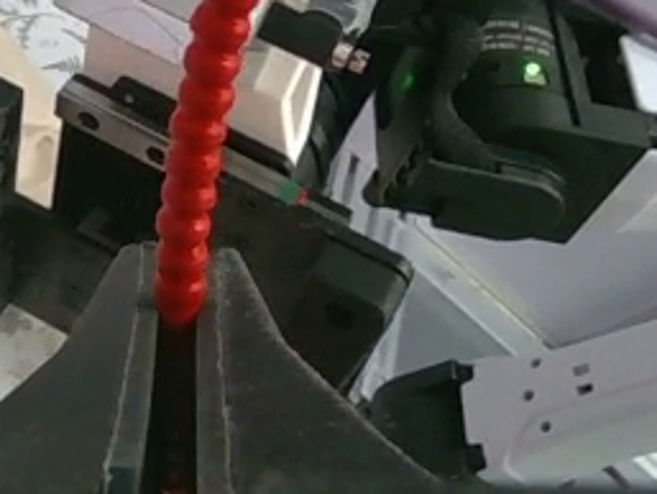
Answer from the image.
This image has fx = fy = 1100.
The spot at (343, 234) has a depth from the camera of 26.3 cm.
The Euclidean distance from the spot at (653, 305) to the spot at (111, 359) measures 87.5 cm.
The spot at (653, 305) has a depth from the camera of 92.9 cm.
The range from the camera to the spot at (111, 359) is 9.9 cm.
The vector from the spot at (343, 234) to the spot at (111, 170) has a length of 6.9 cm.
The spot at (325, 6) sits 23.8 cm from the camera.
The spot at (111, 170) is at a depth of 28.9 cm.
